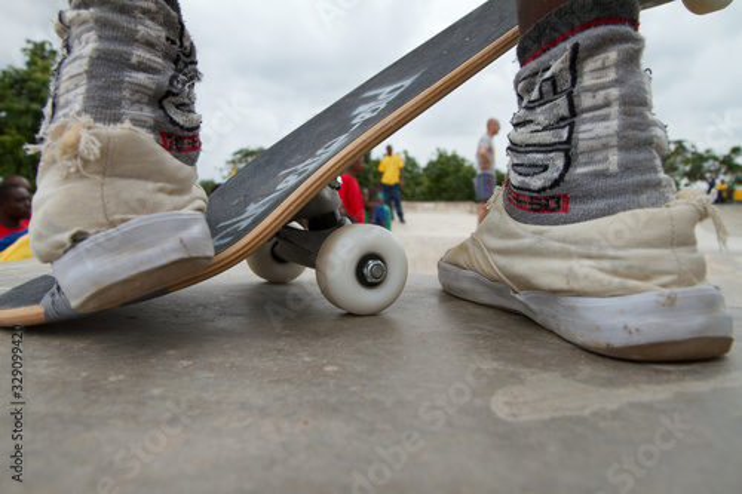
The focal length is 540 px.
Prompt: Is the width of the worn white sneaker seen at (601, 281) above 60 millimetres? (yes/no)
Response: yes

